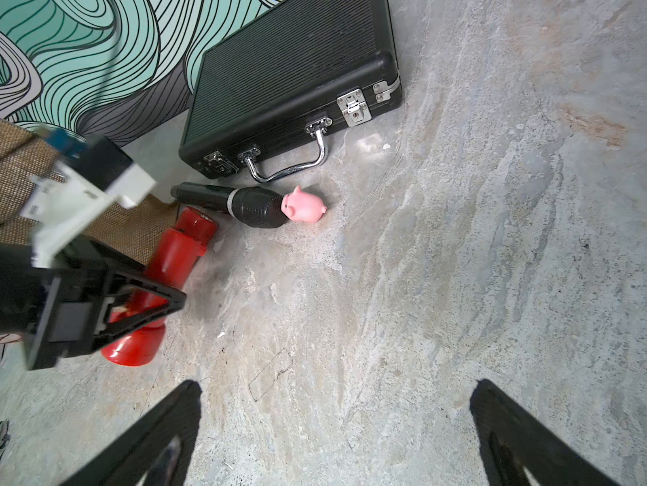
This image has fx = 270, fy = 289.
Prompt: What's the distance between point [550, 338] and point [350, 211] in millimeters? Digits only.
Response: 191

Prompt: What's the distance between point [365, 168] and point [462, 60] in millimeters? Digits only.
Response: 152

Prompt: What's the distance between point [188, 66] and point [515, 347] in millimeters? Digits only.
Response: 641

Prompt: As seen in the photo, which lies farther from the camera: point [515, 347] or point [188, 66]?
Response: point [188, 66]

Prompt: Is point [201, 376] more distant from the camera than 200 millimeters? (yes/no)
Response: yes

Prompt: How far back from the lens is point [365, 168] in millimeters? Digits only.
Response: 303

